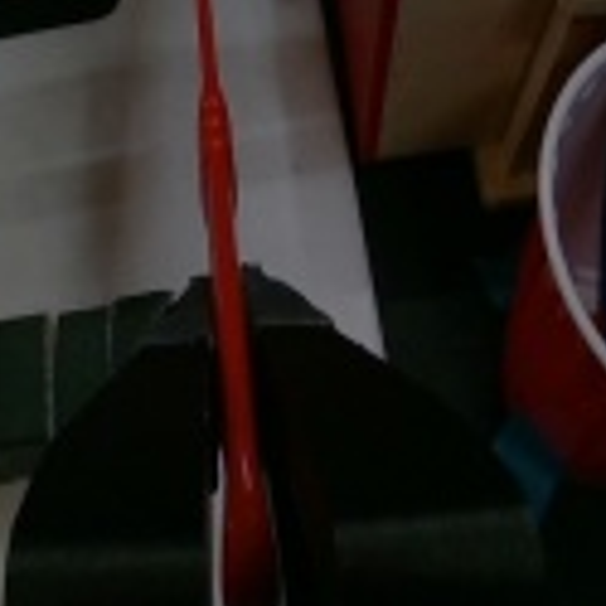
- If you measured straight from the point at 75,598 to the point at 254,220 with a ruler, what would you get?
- approximately 10.0 inches
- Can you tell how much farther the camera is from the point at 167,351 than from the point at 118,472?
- approximately 1.0 inches
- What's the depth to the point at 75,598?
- approximately 2.8 inches
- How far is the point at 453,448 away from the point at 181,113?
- approximately 10.5 inches
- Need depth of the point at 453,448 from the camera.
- approximately 3.3 inches
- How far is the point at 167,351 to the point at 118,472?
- approximately 1.0 inches
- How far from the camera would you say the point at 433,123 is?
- approximately 11.7 inches
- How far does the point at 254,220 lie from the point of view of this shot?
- approximately 12.6 inches
